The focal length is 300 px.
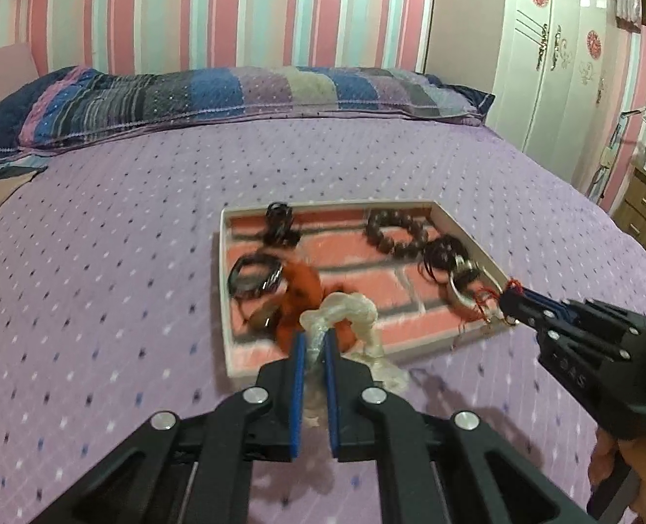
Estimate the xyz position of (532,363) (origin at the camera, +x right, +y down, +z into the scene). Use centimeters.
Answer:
(24.0, 11.6, 26.9)

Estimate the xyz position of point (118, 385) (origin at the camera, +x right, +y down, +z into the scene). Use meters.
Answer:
(-0.184, 0.113, 0.211)

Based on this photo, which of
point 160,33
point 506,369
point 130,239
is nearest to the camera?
point 506,369

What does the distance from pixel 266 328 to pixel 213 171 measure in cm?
39.3

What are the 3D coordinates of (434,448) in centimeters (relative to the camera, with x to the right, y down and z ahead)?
(2.9, 4.8, 6.4)

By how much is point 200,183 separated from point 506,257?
546 millimetres

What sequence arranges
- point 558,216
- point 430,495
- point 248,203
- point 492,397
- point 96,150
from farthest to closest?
point 96,150 > point 558,216 > point 248,203 > point 492,397 > point 430,495

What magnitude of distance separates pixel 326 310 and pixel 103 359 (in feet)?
0.80

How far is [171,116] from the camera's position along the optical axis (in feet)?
2.53

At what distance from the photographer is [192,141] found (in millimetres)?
698

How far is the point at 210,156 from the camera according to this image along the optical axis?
60.9 centimetres

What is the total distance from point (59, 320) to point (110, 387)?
0.420 feet

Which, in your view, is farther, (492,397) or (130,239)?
(130,239)

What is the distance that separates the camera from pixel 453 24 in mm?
1171

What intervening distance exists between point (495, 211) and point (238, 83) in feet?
2.77

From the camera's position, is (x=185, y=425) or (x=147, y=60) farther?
(x=147, y=60)

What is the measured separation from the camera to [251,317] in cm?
28.6

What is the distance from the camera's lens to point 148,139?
28.34 inches

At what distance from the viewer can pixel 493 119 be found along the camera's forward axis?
1.21 meters

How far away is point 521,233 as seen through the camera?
0.49m

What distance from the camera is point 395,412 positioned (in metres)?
0.07

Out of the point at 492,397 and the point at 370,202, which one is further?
the point at 370,202

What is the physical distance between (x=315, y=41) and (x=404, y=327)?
158.9 cm
